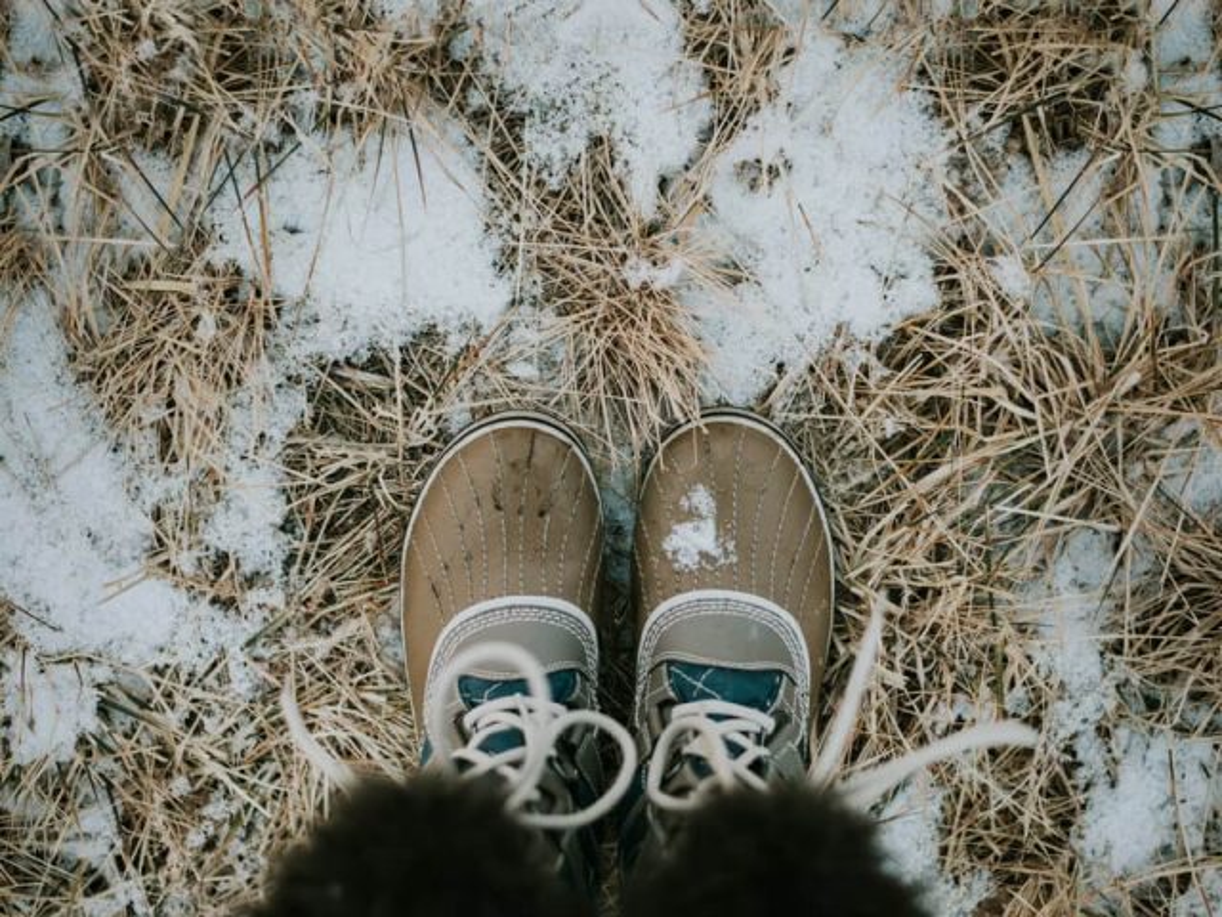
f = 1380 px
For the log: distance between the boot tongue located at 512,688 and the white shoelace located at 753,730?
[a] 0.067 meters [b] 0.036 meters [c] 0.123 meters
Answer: c
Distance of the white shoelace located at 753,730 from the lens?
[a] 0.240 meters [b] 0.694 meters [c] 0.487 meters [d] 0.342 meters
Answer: b
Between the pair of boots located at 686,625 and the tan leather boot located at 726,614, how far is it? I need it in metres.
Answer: 0.022 meters
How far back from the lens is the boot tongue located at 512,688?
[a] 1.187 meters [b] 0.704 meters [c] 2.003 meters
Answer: b
